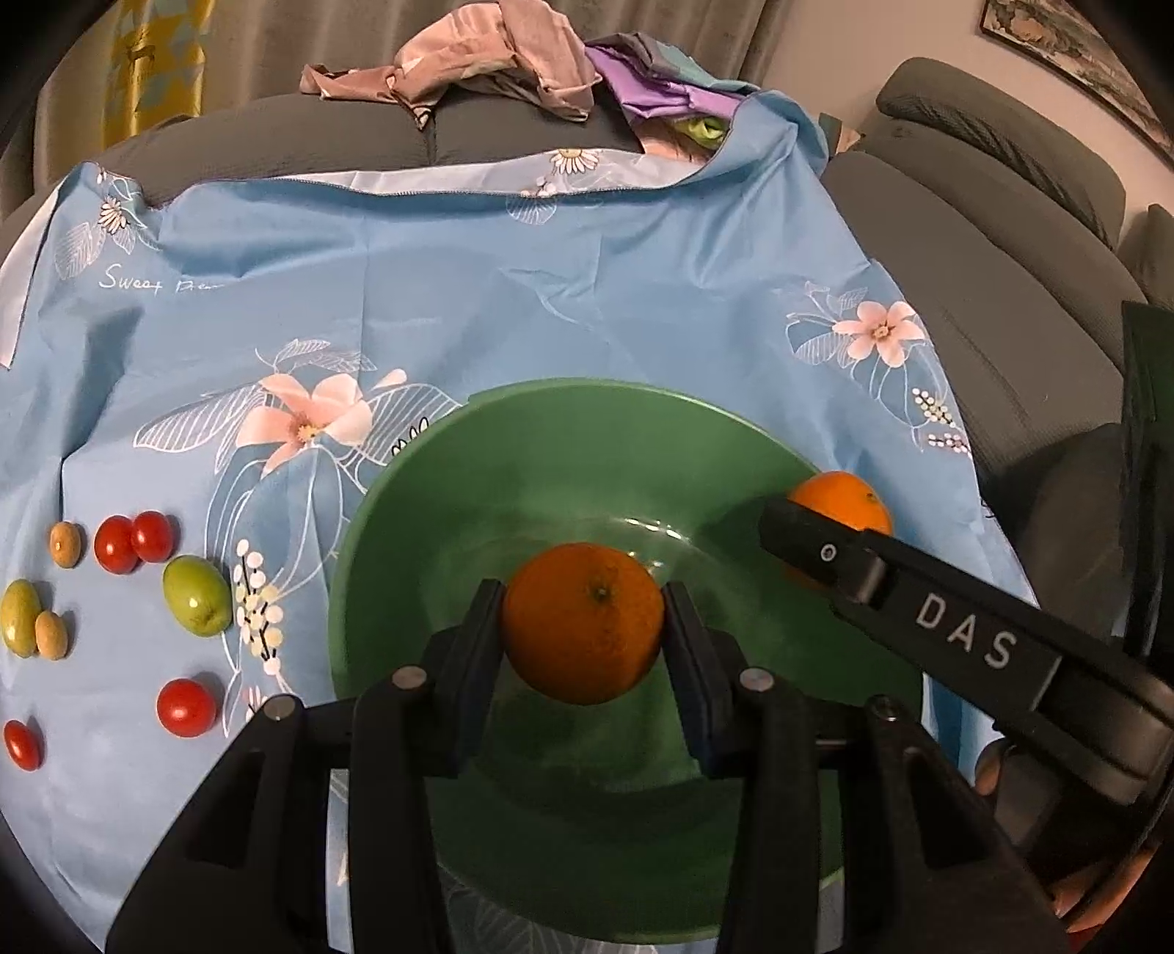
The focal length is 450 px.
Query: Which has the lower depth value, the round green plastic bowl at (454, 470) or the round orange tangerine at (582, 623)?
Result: the round orange tangerine
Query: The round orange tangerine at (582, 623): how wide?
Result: 38 mm
